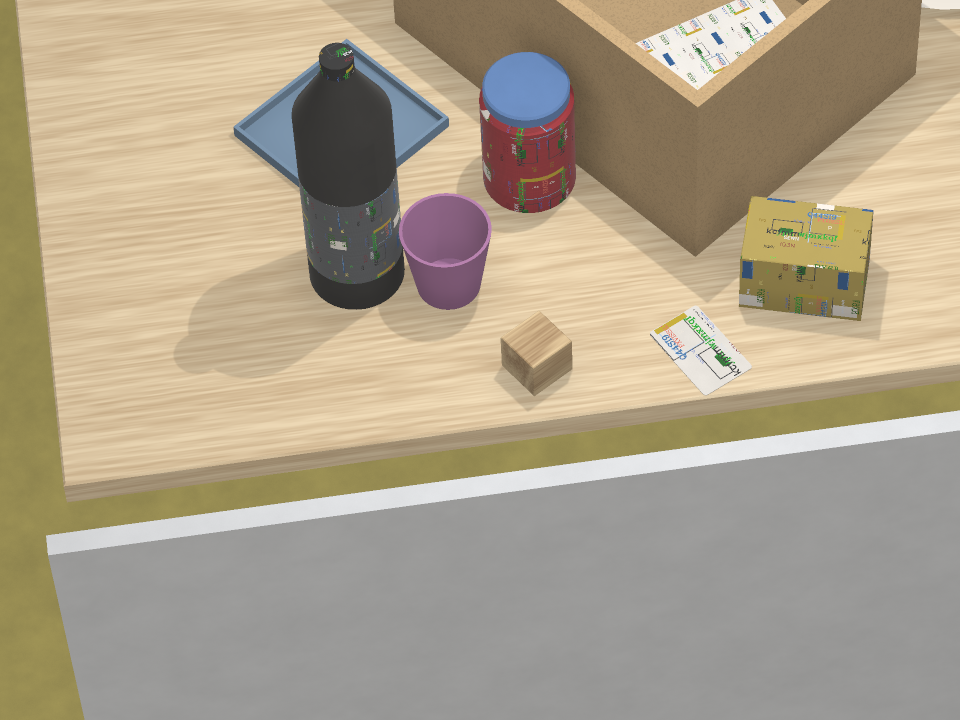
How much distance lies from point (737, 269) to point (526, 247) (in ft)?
0.64

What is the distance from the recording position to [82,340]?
12.223 feet

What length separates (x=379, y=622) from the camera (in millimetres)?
3587

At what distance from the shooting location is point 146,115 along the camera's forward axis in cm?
387.4

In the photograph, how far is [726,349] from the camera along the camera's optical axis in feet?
12.12

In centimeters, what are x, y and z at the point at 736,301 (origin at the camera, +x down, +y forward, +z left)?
(-5.3, 372.6, -23.4)

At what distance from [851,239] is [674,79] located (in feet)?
0.74

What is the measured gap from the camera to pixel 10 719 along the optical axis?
4.55 metres

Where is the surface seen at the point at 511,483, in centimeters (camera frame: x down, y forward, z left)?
(10.4, 345.2, -2.7)

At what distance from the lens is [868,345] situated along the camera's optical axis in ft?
12.12

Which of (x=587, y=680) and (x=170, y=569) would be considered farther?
(x=587, y=680)

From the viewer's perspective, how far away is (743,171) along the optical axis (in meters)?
3.72

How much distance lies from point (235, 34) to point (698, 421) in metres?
1.03

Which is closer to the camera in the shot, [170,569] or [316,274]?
[170,569]

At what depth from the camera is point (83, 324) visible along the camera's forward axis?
3.74 meters

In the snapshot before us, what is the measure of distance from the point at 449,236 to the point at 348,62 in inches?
11.42
